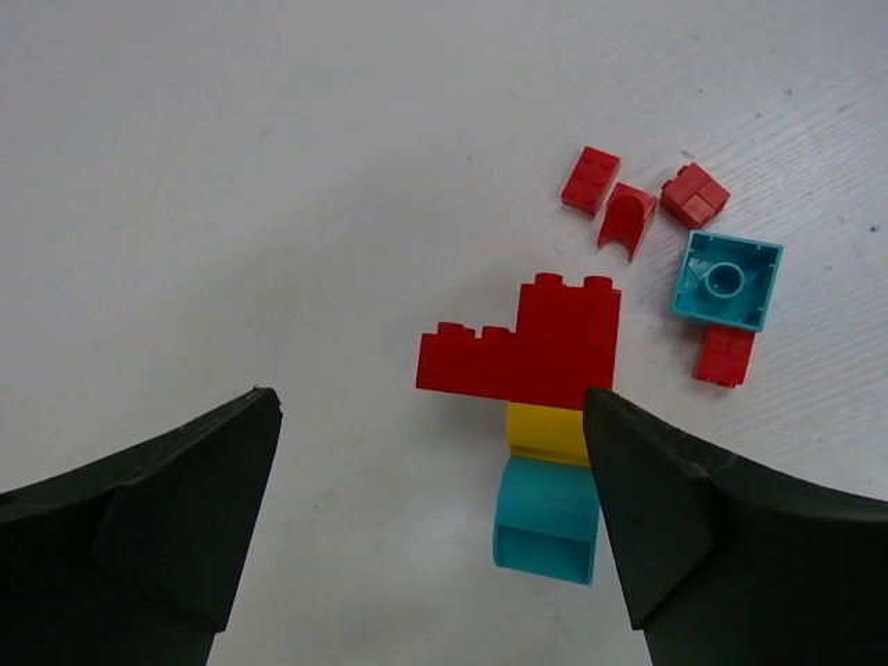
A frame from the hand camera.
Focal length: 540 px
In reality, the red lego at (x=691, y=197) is 0.021 m wide.
